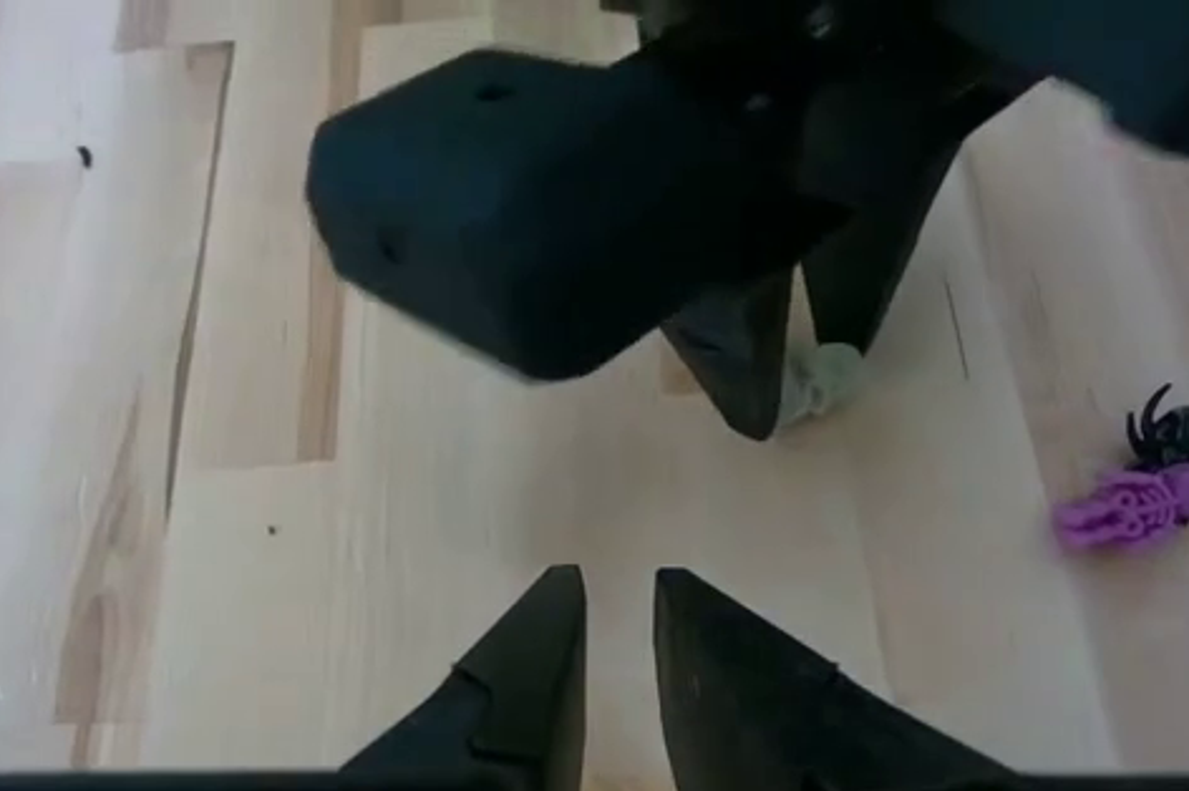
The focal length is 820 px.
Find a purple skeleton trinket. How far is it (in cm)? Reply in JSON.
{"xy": [1139, 507], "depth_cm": 18.3}
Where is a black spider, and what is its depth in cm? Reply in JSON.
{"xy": [1180, 439], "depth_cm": 19.3}
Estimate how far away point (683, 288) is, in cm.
11.5
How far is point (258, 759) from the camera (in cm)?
18.8
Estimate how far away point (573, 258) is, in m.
0.101
